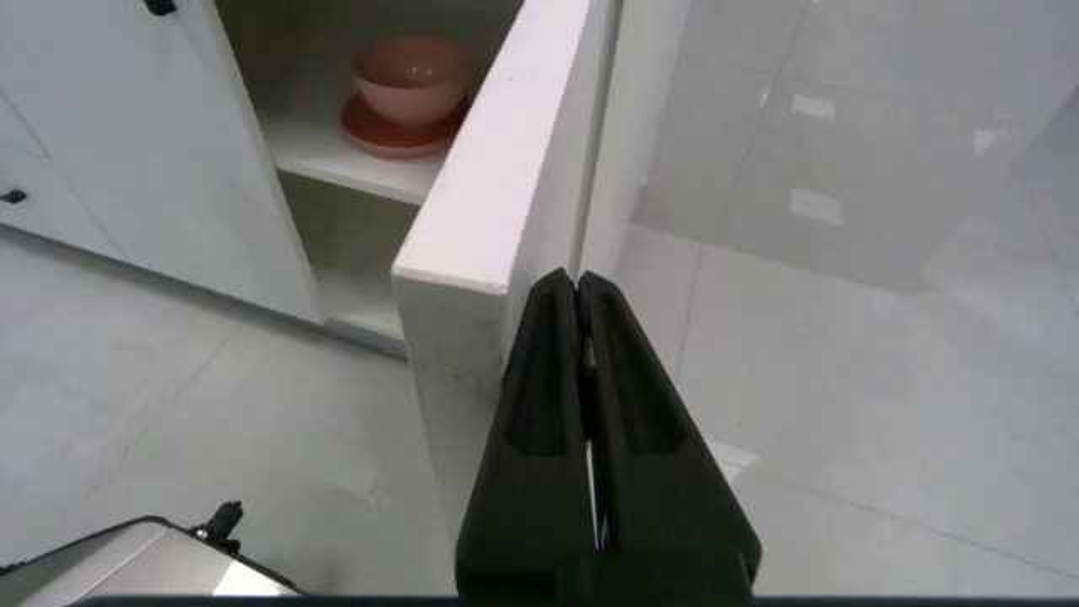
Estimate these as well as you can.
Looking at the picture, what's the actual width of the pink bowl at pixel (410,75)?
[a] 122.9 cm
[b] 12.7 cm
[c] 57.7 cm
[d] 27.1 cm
b
